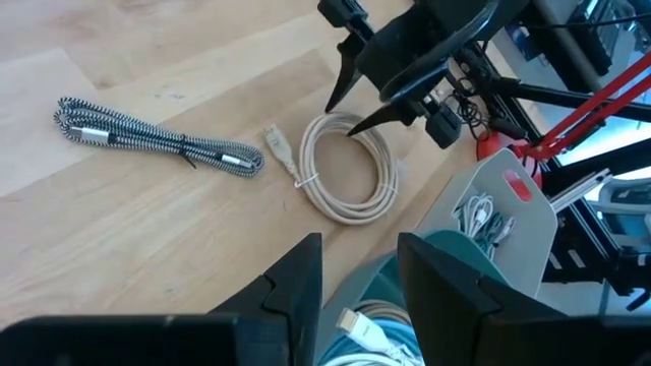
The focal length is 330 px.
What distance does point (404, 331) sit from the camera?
0.956ft

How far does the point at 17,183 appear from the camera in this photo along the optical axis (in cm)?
23.3

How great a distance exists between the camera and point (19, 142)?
0.790ft

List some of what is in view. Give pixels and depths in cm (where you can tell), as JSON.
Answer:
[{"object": "coil", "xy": [346, 167], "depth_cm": 39.8}, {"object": "black-and-white braided cable", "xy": [153, 137]}]

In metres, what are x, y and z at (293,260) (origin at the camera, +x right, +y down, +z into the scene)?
(-0.009, 0.019, 0.082)

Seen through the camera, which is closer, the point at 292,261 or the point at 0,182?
the point at 292,261

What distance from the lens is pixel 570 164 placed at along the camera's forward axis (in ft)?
1.92

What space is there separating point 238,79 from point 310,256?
31.5 centimetres

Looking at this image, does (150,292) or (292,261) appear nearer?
(292,261)

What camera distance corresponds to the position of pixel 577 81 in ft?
2.64

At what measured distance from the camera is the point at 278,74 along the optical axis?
386mm

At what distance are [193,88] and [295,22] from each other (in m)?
0.18

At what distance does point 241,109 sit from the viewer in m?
0.35

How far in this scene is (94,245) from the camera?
0.803 ft

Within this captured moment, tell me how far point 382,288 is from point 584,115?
377 millimetres

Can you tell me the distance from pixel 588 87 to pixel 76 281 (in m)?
1.04

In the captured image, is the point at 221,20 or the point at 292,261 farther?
the point at 221,20

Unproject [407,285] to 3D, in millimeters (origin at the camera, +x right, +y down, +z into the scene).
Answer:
(23, 28, 94)
